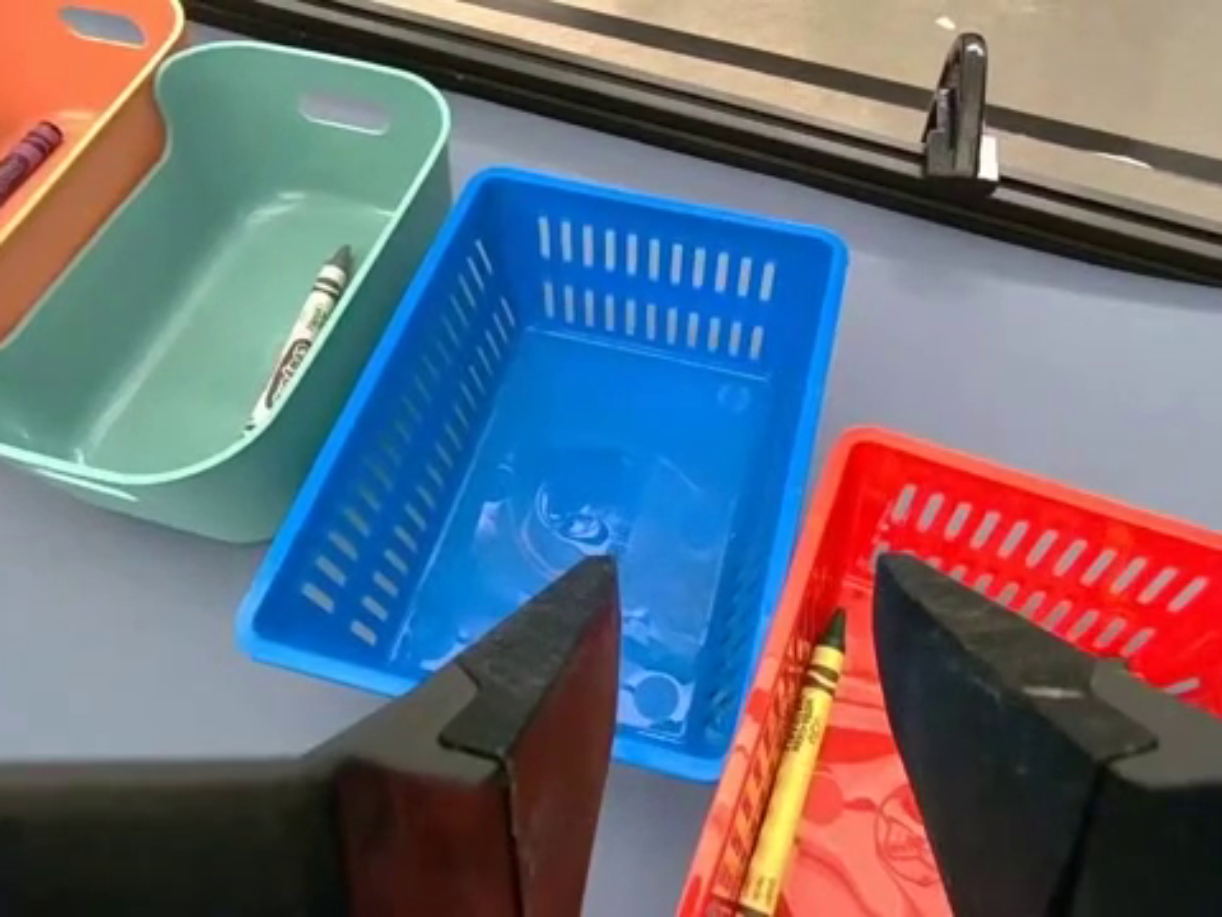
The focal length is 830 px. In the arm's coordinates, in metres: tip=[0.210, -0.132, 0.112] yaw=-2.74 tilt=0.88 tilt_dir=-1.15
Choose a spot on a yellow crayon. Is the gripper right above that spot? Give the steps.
Yellow crayon: pixel (772, 852)
Where the gripper would land: (739, 713)
Error right in the picture ≈ 0.009 m
Error up in the picture ≈ -0.022 m
Picture right, in the arm's axes = (cos(yaw), sin(yaw)) = (cos(-2.74), sin(-2.74)) = (-0.920, -0.391)
Picture up, in the arm's axes = (-sin(yaw), cos(yaw)) = (0.391, -0.920)
Move = error right * picture right + error up * picture up = 0.009 * (-0.920, -0.391) + (-0.022) * (0.391, -0.920) = (-0.017, 0.017) m
Goal = tip + move = (0.210, -0.132) + (-0.017, 0.017) = (0.193, -0.115) m
Length of the move = sqrt((-0.017)^2 + 0.017^2) = 0.024 m
Lined up (within 0.02 m)? 0.024 >= 0.02, so no
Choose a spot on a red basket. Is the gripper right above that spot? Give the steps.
Red basket: pixel (1169, 597)
Where the gripper would land: (739, 713)
Error right in the picture ≈ 0.107 m
Error up in the picture ≈ 0.033 m
Picture right, in the arm's axes = (cos(yaw), sin(yaw)) = (cos(-2.74), sin(-2.74)) = (-0.920, -0.391)
Picture up, in the arm's axes = (-sin(yaw), cos(yaw)) = (0.391, -0.920)
Move = error right * picture right + error up * picture up = 0.107 * (-0.920, -0.391) + 0.033 * (0.391, -0.920) = (-0.086, -0.072) m
Goal = tip + move = (0.210, -0.132) + (-0.086, -0.072) = (0.124, -0.204) m
Length of the move = sqrt((-0.086)^2 + (-0.072)^2) = 0.112 m
Lined up (within 0.02 m)? 0.112 >= 0.02, so no
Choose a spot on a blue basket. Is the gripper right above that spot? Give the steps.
Blue basket: pixel (586, 403)
Where the gripper would land: (739, 713)
Error right in the picture ≈ -0.043 m
Error up in the picture ≈ 0.111 m
Picture right, in the arm's axes = (cos(yaw), sin(yaw)) = (cos(-2.74), sin(-2.74)) = (-0.920, -0.391)
Picture up, in the arm's axes = (-sin(yaw), cos(yaw)) = (0.391, -0.920)
Move = error right * picture right + error up * picture up = -0.043 * (-0.920, -0.391) + 0.111 * (0.391, -0.920) = (0.083, -0.085) m
Goal = tip + move = (0.210, -0.132) + (0.083, -0.085) = (0.293, -0.217) m
Length of the move = sqrt(0.083^2 + (-0.085)^2) = 0.119 m
Lined up (within 0.02 m)? 0.119 >= 0.02, so no
